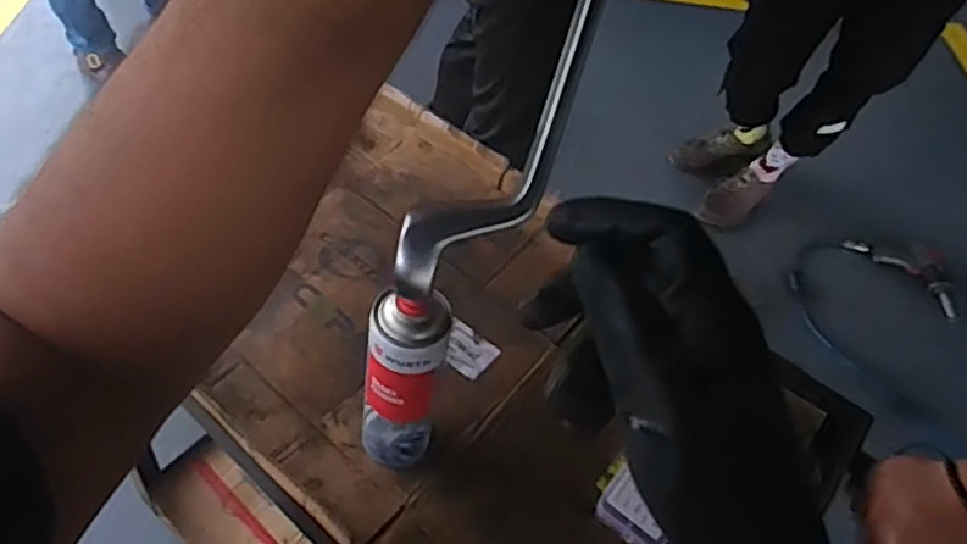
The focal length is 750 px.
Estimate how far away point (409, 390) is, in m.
0.615
